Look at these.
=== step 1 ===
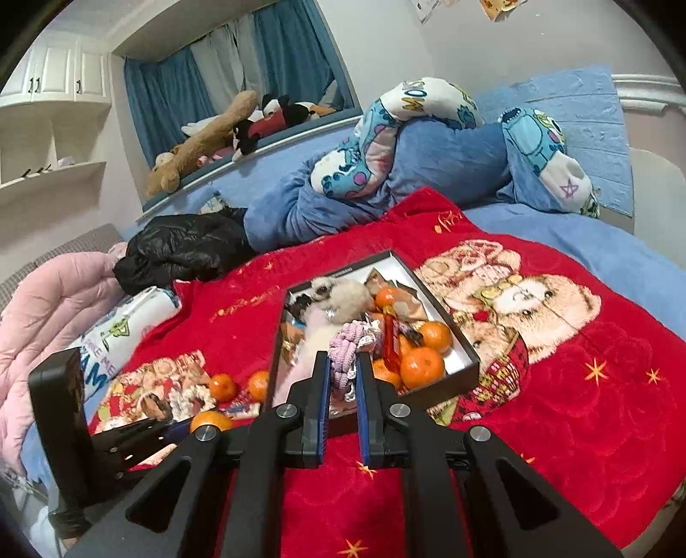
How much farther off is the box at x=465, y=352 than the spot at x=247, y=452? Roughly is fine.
roughly 7in

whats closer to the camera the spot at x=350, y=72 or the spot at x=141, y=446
the spot at x=141, y=446

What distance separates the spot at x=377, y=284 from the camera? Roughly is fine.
roughly 16in

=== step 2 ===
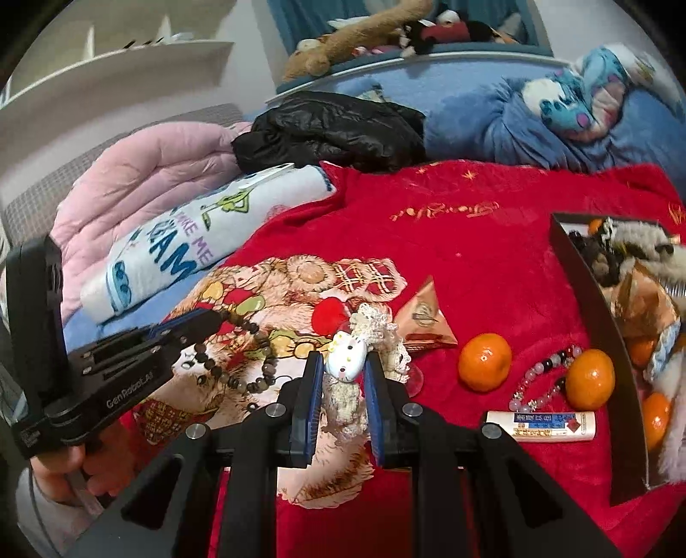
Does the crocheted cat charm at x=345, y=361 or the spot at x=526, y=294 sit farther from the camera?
the spot at x=526, y=294

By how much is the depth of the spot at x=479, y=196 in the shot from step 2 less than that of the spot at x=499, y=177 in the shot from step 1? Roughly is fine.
6in

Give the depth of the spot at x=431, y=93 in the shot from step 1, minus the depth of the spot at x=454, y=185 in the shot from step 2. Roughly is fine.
3in

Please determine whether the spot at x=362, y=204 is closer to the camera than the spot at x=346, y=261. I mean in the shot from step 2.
no

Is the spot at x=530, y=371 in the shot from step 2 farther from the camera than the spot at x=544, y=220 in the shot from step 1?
no

